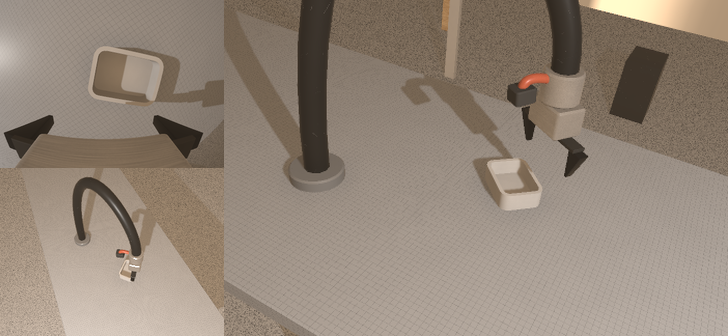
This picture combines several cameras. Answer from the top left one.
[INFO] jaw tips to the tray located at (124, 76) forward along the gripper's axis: 8.0 centimeters
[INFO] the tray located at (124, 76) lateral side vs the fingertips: Right
